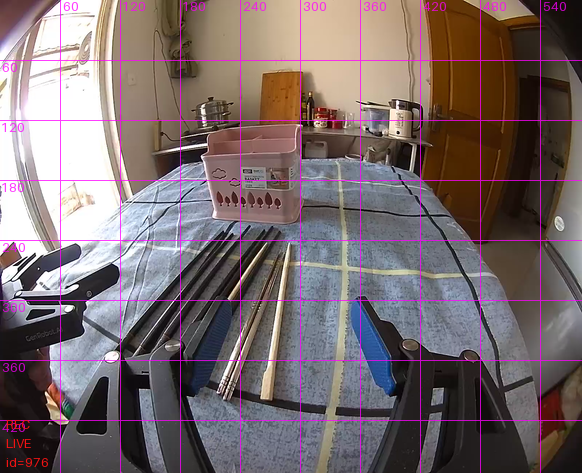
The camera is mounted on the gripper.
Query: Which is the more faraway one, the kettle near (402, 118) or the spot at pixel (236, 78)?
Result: Farther: the spot at pixel (236, 78)
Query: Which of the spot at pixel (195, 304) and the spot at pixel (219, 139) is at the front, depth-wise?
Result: the spot at pixel (195, 304)
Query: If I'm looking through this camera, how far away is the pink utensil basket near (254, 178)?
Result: It's about 312 mm away.
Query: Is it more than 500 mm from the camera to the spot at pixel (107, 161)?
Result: Yes
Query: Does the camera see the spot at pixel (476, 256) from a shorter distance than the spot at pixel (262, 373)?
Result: No
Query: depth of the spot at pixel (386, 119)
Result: I'd estimate 1194 mm.
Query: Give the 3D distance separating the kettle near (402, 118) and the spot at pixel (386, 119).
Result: Straight line: 229 mm.
